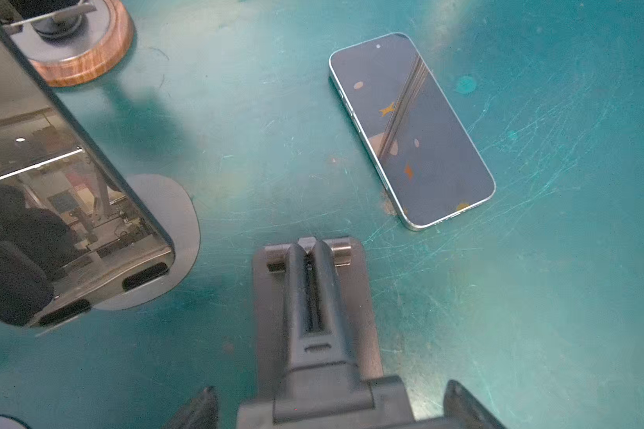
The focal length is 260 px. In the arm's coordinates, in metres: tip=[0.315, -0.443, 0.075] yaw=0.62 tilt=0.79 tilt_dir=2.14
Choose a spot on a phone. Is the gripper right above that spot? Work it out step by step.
Phone: pixel (411, 131)
Where the gripper would land: (320, 375)
Gap right in the image ≈ 0.067 m
Gap up in the image ≈ 0.154 m
Image right, in the arm's axes = (cos(yaw), sin(yaw)) = (cos(0.62), sin(0.62)) = (0.814, 0.581)
Image up, in the arm's axes = (-sin(yaw), cos(yaw)) = (-0.581, 0.814)
Move = gap right * image right + gap up * image up = 0.067 * (0.814, 0.581) + 0.154 * (-0.581, 0.814) = (-0.035, 0.164) m
New position = tip + move = (0.315, -0.443) + (-0.035, 0.164) = (0.280, -0.279) m
Length of the move = sqrt((-0.035)^2 + 0.164^2) = 0.168 m
Lined up (within 0.02 m)? 0.168 >= 0.02, so no
